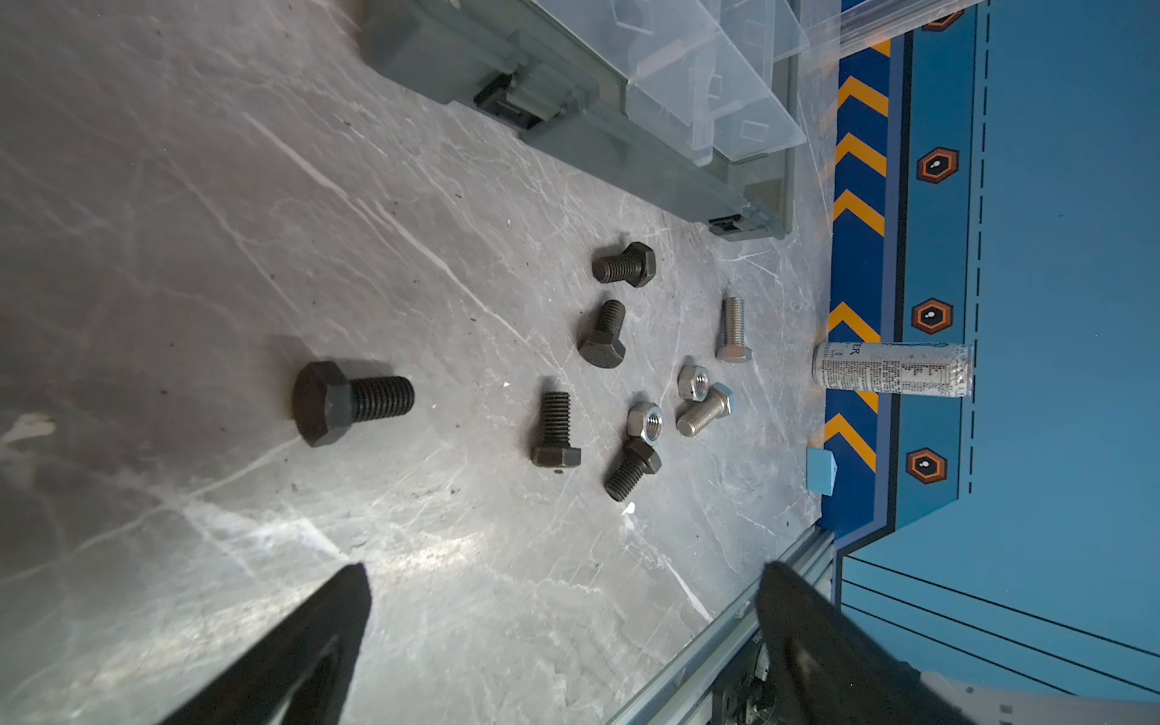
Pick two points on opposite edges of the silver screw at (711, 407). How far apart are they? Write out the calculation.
Actual size ≈ 5.1 cm
Opposite edges: (685, 436), (730, 389)
Size in pixels = √((730 − 685)² + (436 − 389)²) = 65 px
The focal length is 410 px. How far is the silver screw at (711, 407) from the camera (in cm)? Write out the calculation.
Distance from the camera = focal length × actual size / size in pixels = 410 × 5.1 / 65 = 32.2 cm
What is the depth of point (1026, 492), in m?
0.506
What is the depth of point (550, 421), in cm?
19.7
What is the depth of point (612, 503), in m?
0.249
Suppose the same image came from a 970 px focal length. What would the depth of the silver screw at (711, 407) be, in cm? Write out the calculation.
Distance from the camera = focal length × actual size / size in pixels = 970 × 5.1 / 65 = 76.1 cm
